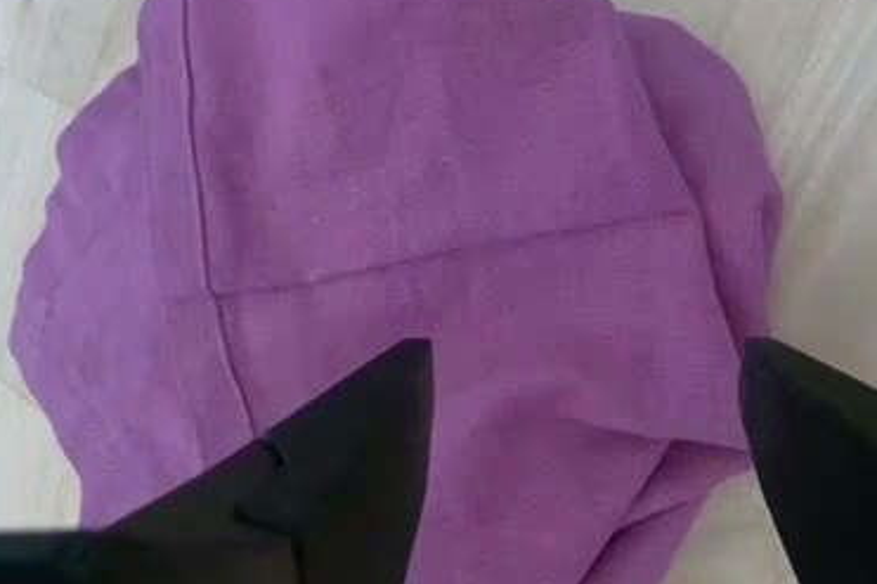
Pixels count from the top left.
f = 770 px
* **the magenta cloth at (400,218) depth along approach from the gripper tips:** 62mm.
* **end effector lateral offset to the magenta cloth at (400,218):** Left by 37mm.
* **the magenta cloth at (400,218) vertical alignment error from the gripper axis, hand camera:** Up by 4mm.
